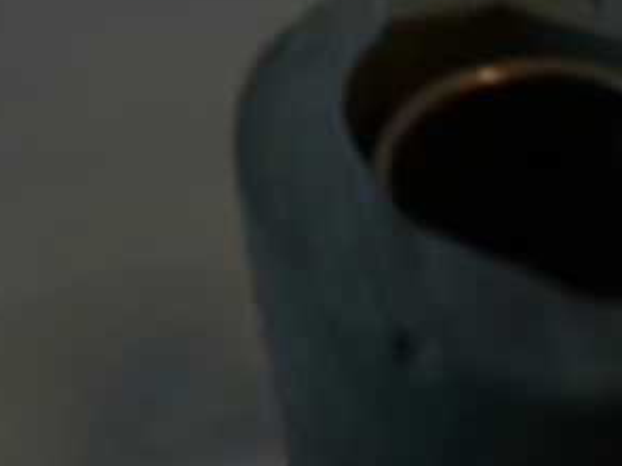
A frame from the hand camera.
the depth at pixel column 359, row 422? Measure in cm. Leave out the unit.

5.4

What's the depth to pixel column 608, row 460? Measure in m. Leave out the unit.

0.049

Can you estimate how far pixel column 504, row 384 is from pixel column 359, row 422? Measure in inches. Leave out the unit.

0.4

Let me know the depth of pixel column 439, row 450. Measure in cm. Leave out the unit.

5.1

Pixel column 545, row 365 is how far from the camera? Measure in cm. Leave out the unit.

4.7

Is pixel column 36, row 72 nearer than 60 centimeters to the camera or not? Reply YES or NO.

YES

